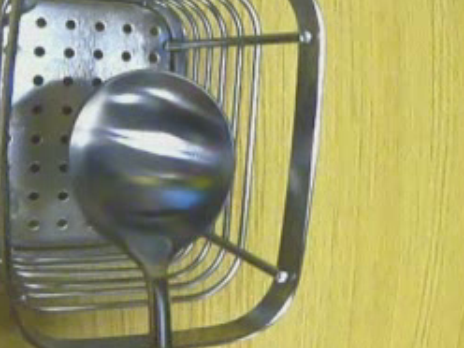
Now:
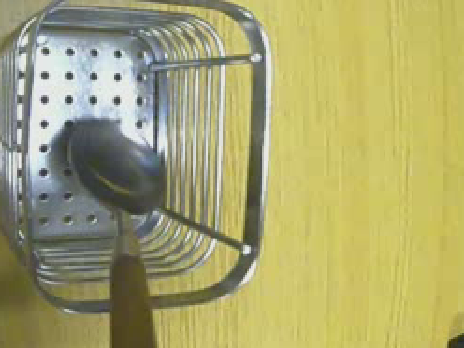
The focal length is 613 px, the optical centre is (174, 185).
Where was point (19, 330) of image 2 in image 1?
out of view
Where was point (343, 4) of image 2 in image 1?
out of view
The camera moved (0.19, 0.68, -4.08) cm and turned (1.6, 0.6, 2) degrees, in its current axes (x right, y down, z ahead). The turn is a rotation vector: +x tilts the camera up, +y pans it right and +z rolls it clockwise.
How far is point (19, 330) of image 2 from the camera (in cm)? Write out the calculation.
Same point in image 1: out of view, so can't triangulate
Depth by eye ≈ 28.0 cm
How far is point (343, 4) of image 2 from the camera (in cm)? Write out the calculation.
Same point in image 1: out of view, so can't triangulate
Depth by eye ≈ 32.9 cm
